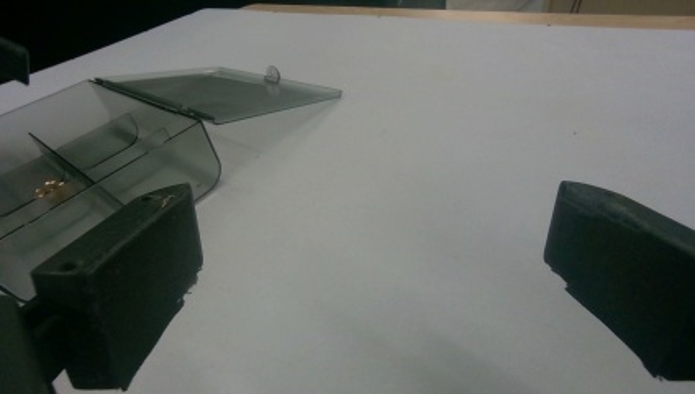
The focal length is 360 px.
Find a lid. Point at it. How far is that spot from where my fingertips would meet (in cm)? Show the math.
Where the fingertips would meet: at (375, 217), depth ≈ 11.2 cm
Lid: at (218, 94), depth ≈ 34.0 cm
Ahead = object depth − fingertip depth = 34.0 − 11.2 = 22.8 cm
Right of the fingertips ≈ -13.1 cm
Down from the fingertips ≈ -10.4 cm
Distance = √(ahead² + right² + down²) = √(22.8² + (-13.1)² + (-10.4)²) = 28.3 cm
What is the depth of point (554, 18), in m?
0.397
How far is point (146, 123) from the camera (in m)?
0.275
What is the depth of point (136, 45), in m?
0.543
